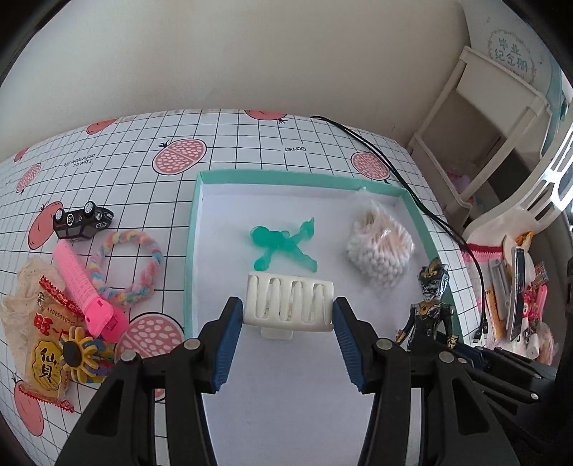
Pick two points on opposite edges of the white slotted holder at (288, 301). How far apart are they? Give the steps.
True size ~ 3.2 cm
Opposite edges: (287, 333), (292, 276)
Apparent size = sqrt((292 - 287)**2 + (333 - 276)**2) = 57 px
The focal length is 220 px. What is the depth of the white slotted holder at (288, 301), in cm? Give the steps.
Distance from the camera = focal length * true size / apparent size = 220 * 3.2 / 57 = 12.4 cm
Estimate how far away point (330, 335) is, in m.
0.158
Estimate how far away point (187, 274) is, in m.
0.138
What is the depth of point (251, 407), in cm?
12.2
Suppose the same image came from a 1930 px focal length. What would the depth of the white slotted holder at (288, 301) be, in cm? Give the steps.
Distance from the camera = focal length * true size / apparent size = 1930 * 3.2 / 57 = 108.4 cm
